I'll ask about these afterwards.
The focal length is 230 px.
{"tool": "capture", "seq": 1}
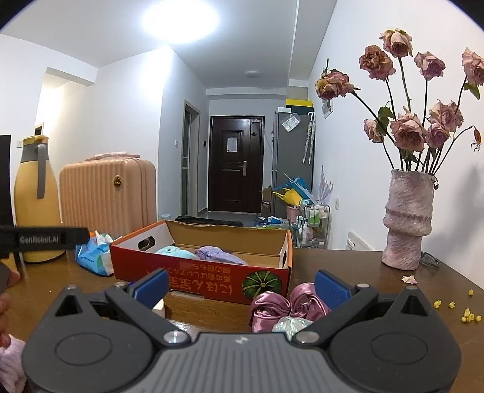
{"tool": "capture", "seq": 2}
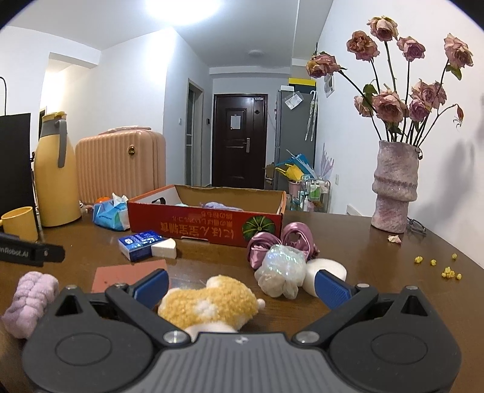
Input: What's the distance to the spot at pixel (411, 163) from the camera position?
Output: 17.0 in
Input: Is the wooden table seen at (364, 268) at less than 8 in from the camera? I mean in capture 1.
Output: no
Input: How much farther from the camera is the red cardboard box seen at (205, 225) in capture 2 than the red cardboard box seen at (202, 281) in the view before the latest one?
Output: 2.9 in
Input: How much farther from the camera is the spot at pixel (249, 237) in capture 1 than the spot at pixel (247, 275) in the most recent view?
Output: 8.6 in
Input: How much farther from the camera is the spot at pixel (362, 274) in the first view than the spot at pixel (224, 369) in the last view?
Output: 15.3 in
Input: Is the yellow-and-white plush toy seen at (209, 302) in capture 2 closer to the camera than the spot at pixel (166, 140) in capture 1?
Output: yes
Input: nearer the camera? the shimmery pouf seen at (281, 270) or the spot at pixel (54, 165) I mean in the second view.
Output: the shimmery pouf seen at (281, 270)
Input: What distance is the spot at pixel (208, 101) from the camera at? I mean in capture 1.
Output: 172.9 in
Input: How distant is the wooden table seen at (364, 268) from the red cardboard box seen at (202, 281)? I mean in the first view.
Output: 14.6 in
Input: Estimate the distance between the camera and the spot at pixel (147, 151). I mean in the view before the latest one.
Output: 102.1 in
